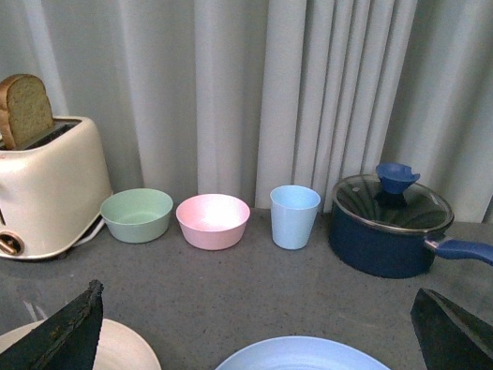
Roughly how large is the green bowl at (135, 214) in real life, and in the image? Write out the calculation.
Real size ≈ 10.8 cm
Opposite edges: (102, 215), (169, 215)
Size in pixels = 169 − 102 = 67 px
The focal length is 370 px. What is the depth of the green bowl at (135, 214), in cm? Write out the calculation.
Depth = focal length × real size ÷ size in pixels = 370 × 10.8 ÷ 67 = 59.6 cm
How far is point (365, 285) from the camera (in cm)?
51.0
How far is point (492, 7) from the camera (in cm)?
49.0
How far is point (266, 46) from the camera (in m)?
0.545
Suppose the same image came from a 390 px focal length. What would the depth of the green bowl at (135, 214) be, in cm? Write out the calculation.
Depth = focal length × real size ÷ size in pixels = 390 × 10.8 ÷ 67 = 62.9 cm
